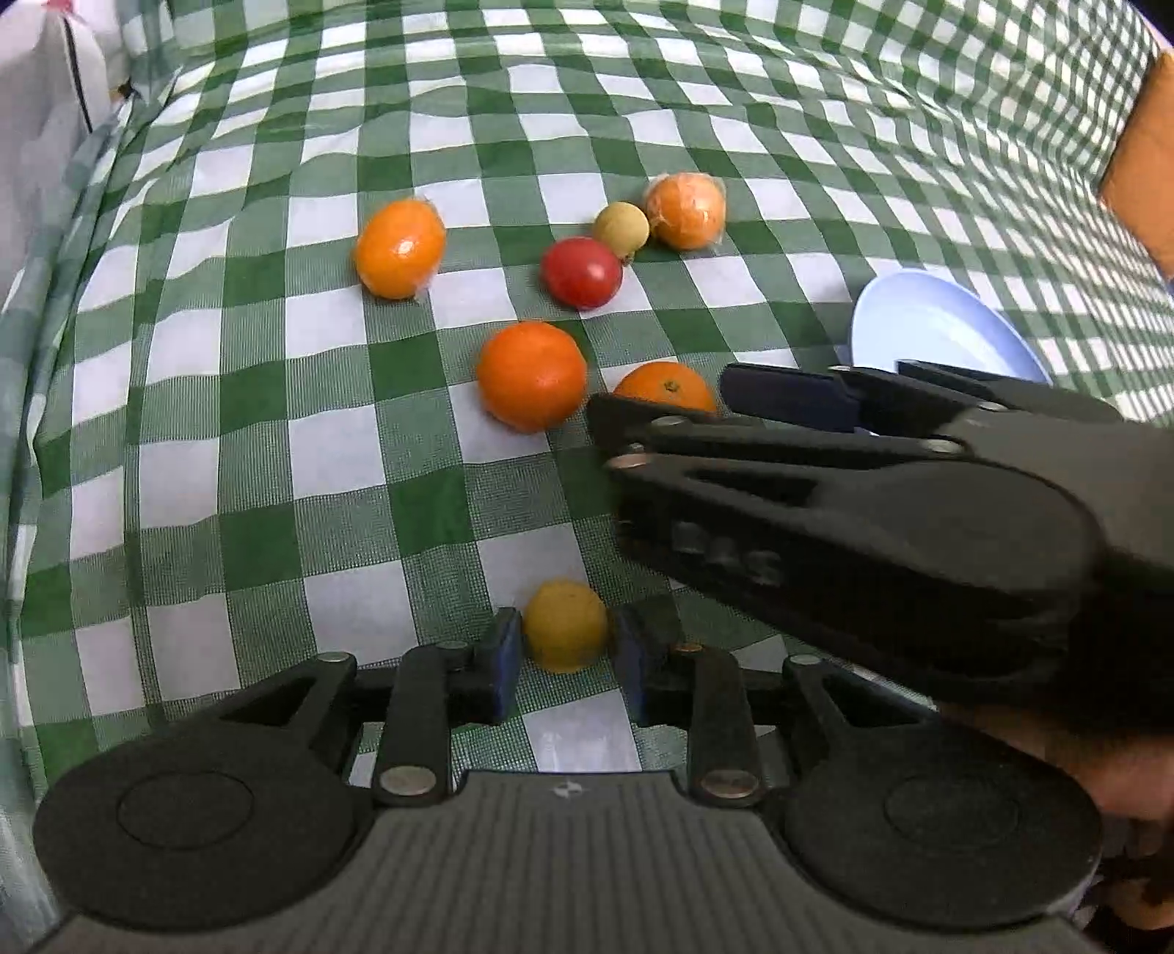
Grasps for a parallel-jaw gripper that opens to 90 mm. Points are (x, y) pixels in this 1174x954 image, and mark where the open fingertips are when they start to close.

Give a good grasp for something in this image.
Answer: [[514, 261], [643, 299]]

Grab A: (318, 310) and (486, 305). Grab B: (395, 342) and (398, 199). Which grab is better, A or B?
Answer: B

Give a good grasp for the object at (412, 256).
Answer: [[332, 266], [470, 258]]

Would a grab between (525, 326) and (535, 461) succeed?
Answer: Yes

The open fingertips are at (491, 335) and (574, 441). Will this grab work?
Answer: Yes

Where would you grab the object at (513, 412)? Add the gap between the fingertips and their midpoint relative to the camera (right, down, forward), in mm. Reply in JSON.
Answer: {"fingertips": [[448, 363], [605, 415]], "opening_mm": 61, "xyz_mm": [-16, -37, 196]}

